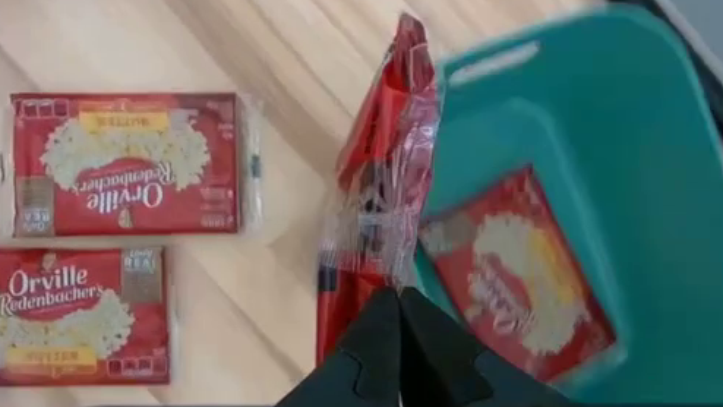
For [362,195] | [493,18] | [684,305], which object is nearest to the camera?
[362,195]

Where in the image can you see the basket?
(710, 251)

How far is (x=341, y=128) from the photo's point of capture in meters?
0.370

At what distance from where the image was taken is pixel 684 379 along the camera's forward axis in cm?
32.6

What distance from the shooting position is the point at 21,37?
0.351m

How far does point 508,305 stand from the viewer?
362mm

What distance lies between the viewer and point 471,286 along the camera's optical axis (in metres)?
0.360

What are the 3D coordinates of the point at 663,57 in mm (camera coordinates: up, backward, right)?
(83, -274, 173)

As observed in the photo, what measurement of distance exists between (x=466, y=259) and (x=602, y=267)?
0.115 metres

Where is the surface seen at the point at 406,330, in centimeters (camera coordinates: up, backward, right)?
(-2.3, -8.4, 0.8)

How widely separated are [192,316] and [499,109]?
28.6 centimetres

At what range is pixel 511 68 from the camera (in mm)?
311

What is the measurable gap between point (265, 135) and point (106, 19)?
0.484ft

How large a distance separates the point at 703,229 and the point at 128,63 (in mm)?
412

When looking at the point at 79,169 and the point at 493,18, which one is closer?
the point at 79,169

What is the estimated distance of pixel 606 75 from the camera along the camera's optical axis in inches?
12.14

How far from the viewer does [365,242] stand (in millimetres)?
117
